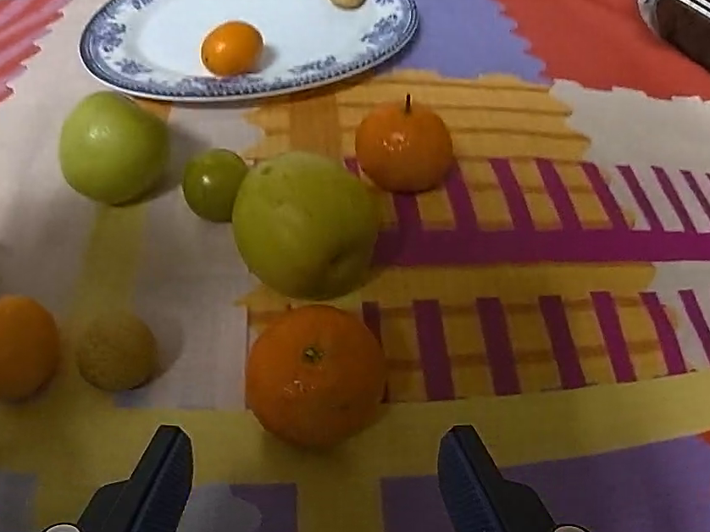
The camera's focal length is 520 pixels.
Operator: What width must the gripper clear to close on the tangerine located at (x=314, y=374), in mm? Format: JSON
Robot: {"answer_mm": 41}
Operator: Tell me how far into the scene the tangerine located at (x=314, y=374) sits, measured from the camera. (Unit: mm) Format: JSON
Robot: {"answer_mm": 140}
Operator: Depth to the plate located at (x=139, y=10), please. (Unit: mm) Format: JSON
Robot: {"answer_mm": 320}
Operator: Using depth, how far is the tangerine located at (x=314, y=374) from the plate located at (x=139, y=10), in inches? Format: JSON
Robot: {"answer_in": 12.4}
